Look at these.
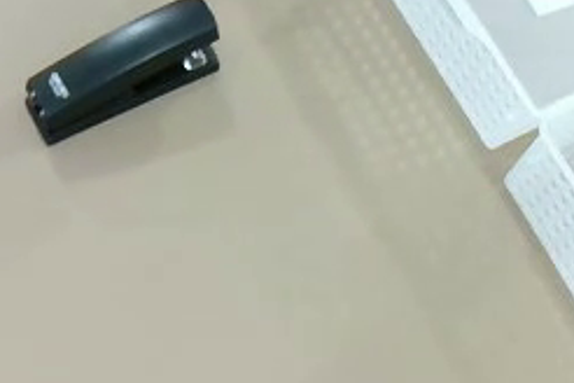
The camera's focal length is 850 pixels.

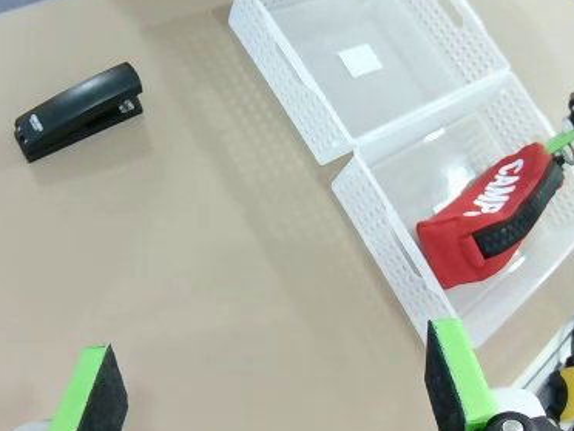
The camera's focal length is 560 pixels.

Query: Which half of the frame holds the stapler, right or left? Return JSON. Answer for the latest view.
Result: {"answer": "left"}
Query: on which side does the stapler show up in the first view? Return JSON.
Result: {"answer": "left"}
